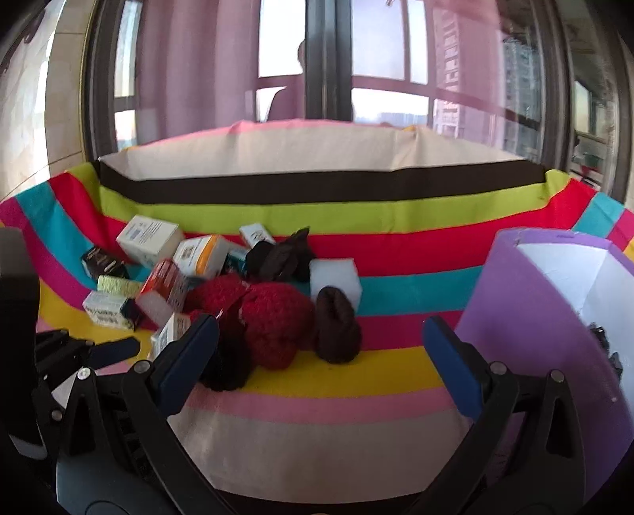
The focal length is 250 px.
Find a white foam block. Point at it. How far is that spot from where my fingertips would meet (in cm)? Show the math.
Where the fingertips would meet: at (322, 318), depth: about 12.9 cm
White foam block: at (340, 274), depth: about 24.0 cm
Forward = object depth - fingertip depth = 24.0 - 12.9 = 11.1 cm
Right of the fingertips: about 1.8 cm
Down from the fingertips: about -1.4 cm
Straight-line distance = sqrt(forward^2 + right^2 + down^2) = sqrt(11.1^2 + 1.8^2 + (-1.4)^2) = 11.3 cm
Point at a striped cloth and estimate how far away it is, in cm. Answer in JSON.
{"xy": [316, 433], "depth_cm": 12.9}
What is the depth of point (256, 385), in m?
0.160
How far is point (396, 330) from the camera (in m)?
0.207
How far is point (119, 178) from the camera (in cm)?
30.1
